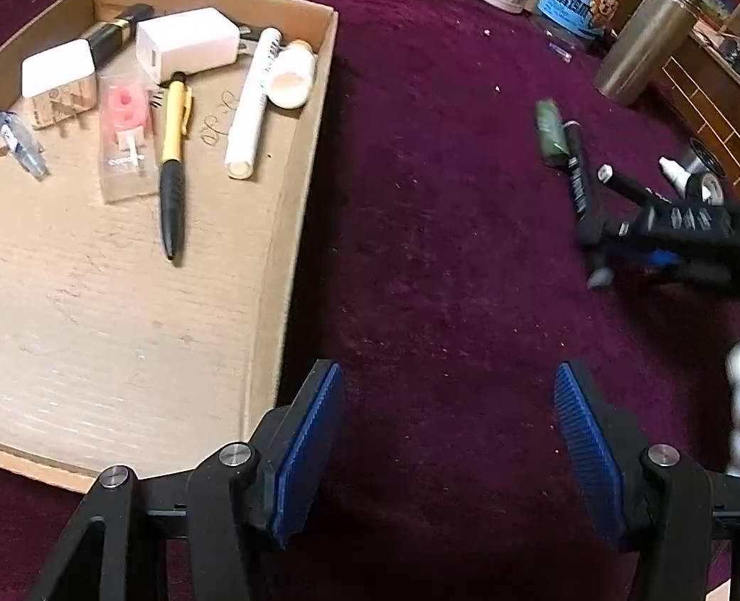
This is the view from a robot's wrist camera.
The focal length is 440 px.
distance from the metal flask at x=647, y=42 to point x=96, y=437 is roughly 0.57 meters
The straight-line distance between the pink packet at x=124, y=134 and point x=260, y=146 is 0.08 meters.
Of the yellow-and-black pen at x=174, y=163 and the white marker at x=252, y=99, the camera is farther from the white marker.
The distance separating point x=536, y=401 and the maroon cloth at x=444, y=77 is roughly 0.26 meters.
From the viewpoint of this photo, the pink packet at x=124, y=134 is 0.19 meters away.
